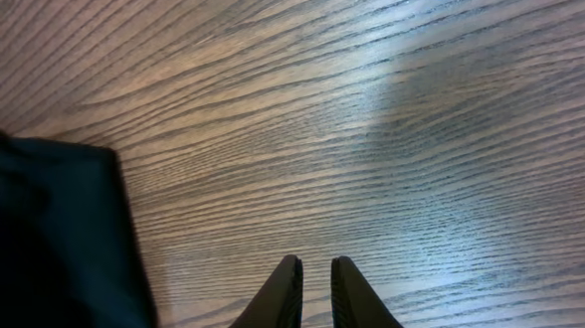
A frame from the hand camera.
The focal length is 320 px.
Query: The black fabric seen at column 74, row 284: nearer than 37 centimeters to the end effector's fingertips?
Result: Yes
